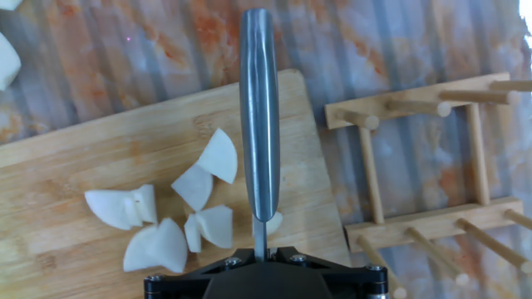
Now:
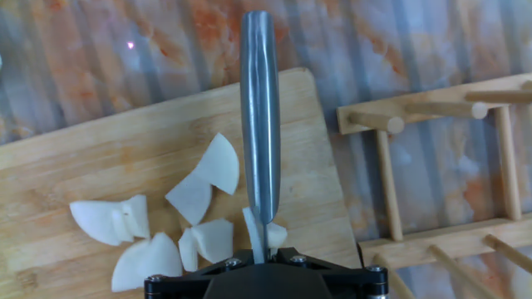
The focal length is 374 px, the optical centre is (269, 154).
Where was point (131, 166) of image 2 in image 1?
[140, 158]
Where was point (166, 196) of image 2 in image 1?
[172, 185]
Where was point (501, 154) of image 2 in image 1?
[472, 146]
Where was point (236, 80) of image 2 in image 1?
[234, 81]
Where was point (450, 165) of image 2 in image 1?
[427, 156]
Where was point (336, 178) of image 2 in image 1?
[324, 168]
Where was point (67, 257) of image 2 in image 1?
[82, 241]
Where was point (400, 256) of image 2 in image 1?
[381, 237]
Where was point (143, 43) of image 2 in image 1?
[149, 46]
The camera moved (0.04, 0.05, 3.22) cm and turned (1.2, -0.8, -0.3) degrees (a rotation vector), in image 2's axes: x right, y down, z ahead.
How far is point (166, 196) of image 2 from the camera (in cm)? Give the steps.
In image 1: (172, 185)
Lens distortion: small
Without the rotation = (172, 185) rotated by (-1.2, 0.8, 0.3) degrees = (177, 192)
Disparity in x = 177 - 166 = 11 px
Pixels from centre = 177 - 269 = -92 px
Depth = (focal length * move right - pixels from centre * move ahead) / disparity = (374 * 0.04 - (-92) * 3.22) / 11 = (14.96 - (-296.24)) / 11 = 311.2 / 11 = 28.3 cm
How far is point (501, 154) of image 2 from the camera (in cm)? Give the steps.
In image 1: (472, 146)
Lens distortion: small
Without the rotation = (472, 146) rotated by (-1.2, 0.8, 0.3) degrees = (479, 155)
Disparity in x = 479 - 501 = -22 px
Pixels from centre = 479 - 269 = 210 px
Depth = (focal length * move right - pixels from centre * move ahead) / disparity = (374 * 0.04 - 210 * 3.22) / (-22) = (14.96 - 676.2) / (-22) = -661.24 / (-22) = 30.1 cm
